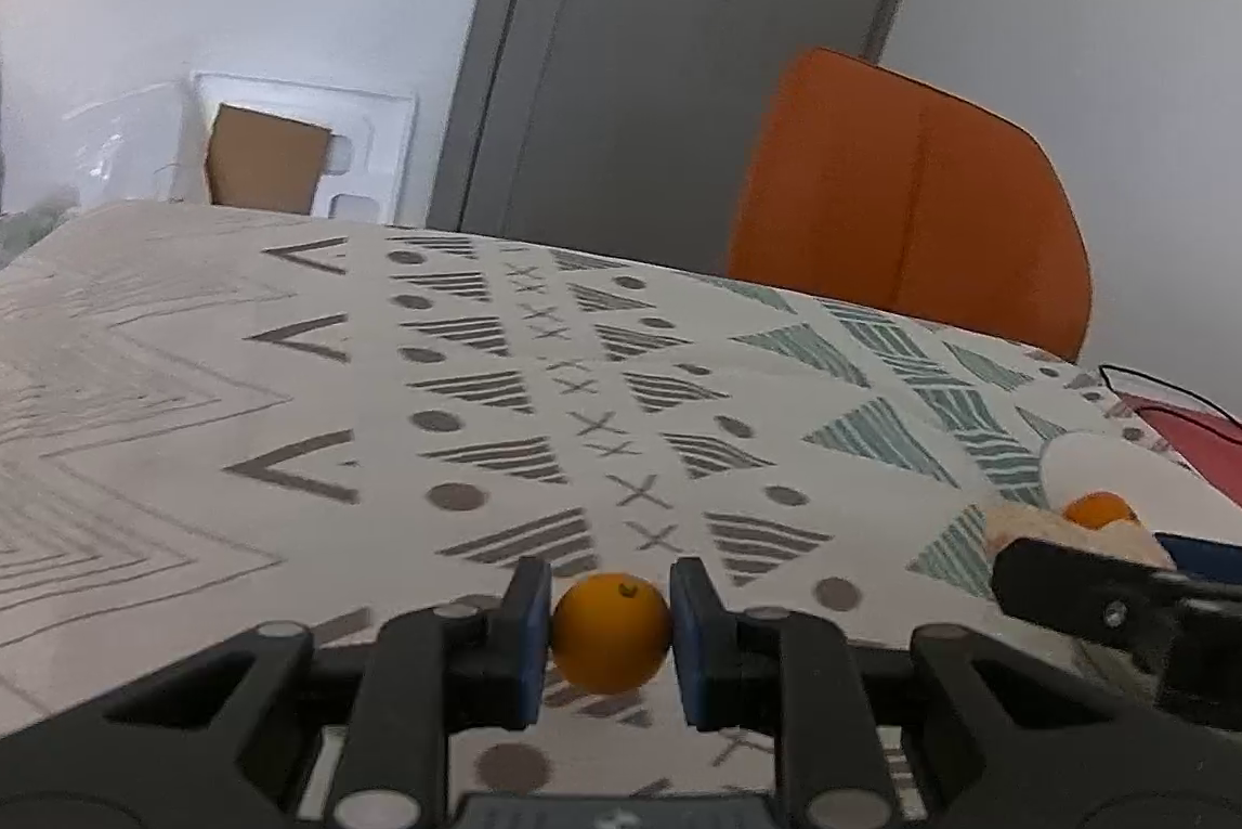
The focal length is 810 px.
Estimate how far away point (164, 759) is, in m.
0.060
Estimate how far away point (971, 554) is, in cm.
30.4
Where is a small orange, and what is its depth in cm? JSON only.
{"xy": [613, 618], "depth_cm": 12.8}
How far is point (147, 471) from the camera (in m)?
0.219
